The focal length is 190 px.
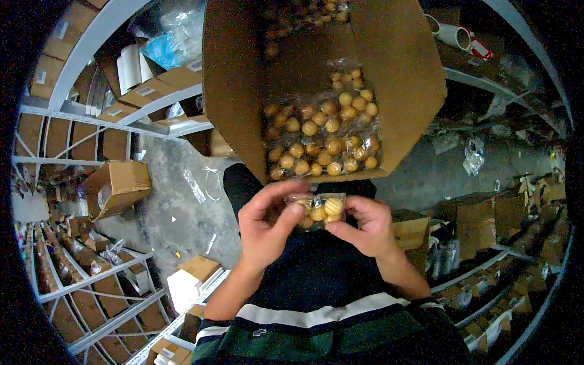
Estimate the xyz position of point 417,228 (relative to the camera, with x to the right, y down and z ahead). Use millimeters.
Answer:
(586, 239, 734)

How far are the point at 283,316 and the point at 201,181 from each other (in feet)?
3.512

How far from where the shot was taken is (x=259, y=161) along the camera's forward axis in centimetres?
29.7

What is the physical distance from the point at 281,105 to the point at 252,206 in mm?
173

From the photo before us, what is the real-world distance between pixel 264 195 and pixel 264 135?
0.391ft

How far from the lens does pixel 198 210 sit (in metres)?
1.084

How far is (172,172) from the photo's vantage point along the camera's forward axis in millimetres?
1094

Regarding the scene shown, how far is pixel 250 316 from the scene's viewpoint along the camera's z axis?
0.240 m

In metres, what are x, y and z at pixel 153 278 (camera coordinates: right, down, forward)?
(-1.210, 0.848, 1.081)

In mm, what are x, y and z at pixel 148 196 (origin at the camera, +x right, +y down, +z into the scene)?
(-1089, 131, 1065)

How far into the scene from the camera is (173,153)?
1.107 metres

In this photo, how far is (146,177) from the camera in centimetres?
109.8

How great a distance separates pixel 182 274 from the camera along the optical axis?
81.2 cm

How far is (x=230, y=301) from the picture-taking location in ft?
0.853

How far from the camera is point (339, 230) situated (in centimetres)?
23.0
